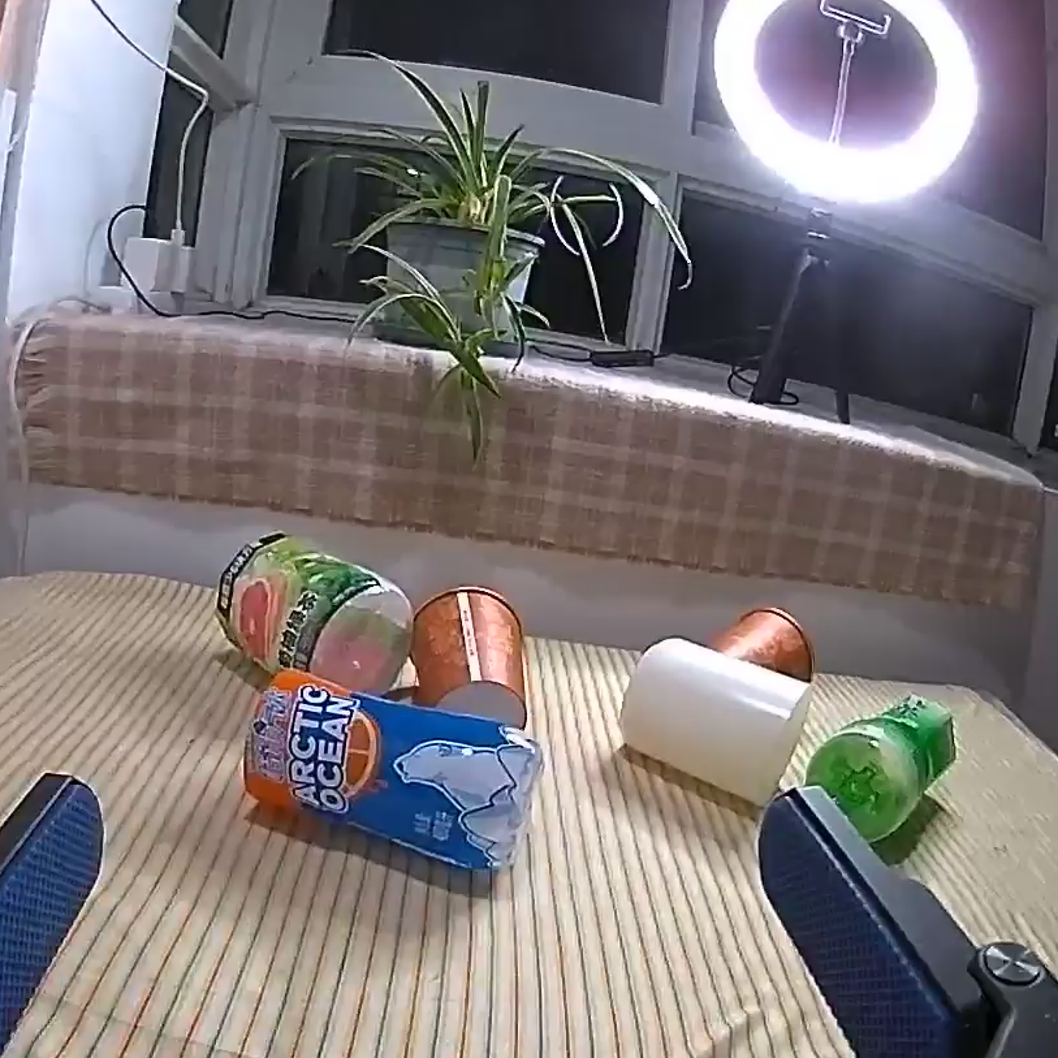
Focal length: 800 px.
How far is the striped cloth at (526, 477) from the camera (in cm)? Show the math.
Real size ≈ 13.8 cm
Endpoints: (518, 543), (542, 362)
Size in pixels = √((542 − 518)² + (543 − 362)²) = 183 px
Depth = focal length × real size ÷ size in pixels = 800 × 13.8 ÷ 183 = 60.3 cm
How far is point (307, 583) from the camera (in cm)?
43.3
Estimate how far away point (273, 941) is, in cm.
27.7
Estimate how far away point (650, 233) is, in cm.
122.2
